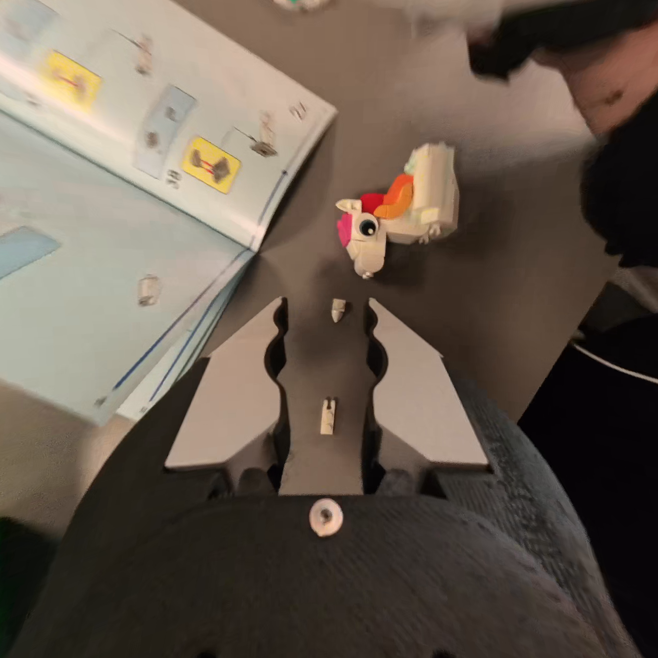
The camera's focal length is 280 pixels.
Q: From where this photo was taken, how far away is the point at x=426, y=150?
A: 6.9 in.
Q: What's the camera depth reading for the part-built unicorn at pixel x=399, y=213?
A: 7.0 in.
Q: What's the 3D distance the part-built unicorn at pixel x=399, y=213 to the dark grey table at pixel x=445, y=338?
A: 3.8 in.
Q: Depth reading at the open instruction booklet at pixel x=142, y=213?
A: 6.3 in.
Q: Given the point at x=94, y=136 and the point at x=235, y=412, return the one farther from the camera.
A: The point at x=94, y=136.
